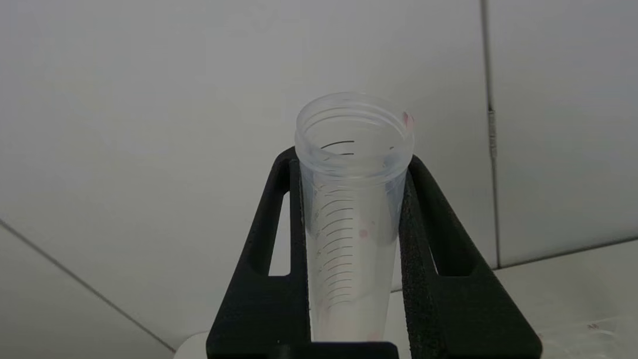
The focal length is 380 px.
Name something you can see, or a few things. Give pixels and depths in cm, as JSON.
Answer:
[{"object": "emptied tube", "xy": [351, 221], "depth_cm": 11.3}]

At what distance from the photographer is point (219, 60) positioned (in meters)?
0.239

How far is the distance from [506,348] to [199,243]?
33.5cm

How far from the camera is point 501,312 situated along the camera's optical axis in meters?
0.069

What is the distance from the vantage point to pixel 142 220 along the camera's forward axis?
0.338 metres

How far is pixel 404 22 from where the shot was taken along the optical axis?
0.226m

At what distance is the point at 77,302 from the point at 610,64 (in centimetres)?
55.2

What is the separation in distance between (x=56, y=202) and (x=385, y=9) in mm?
305

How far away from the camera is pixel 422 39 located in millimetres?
234

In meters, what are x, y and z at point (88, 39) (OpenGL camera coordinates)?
(-0.140, 0.085, -0.226)

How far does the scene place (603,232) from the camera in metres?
0.389

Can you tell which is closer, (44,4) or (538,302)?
(44,4)

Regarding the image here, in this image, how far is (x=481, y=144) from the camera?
295 millimetres

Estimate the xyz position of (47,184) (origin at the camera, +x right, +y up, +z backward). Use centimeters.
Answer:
(-22.2, -0.4, -30.5)

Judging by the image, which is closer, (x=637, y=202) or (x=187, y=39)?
(x=187, y=39)

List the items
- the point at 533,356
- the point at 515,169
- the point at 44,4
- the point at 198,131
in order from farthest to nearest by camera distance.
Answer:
1. the point at 515,169
2. the point at 198,131
3. the point at 44,4
4. the point at 533,356

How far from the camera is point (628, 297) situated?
1.164 feet

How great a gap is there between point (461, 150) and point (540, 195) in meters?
0.103
